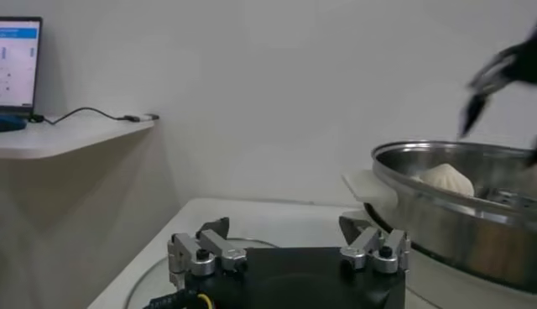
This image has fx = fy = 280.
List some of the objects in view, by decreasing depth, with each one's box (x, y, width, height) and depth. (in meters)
laptop: [0, 17, 43, 101], 0.686 m
white steamed bun: [413, 164, 62, 32], 0.394 m
stainless steel steamer pot: [346, 141, 191, 153], 0.231 m

